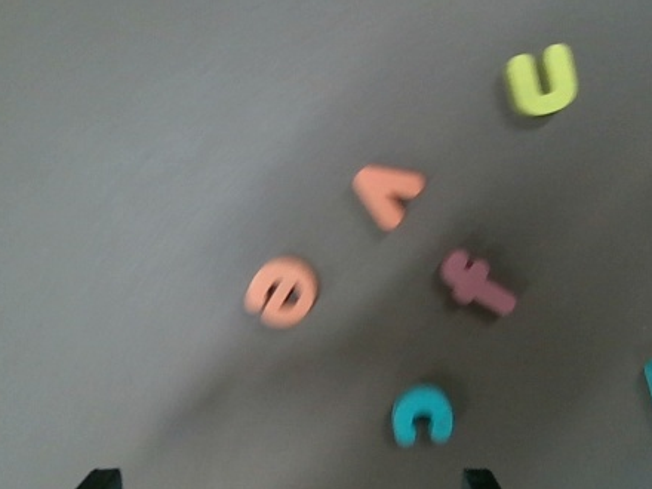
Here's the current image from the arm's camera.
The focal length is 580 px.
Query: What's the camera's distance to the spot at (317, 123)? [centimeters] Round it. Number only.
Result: 23
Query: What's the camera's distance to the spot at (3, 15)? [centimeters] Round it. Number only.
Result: 22
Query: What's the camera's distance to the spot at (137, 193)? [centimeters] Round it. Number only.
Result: 23
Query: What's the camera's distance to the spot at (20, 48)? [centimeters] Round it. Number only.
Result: 22
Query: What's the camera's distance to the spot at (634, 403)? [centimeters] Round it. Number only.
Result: 24
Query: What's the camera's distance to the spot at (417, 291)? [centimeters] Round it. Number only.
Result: 23
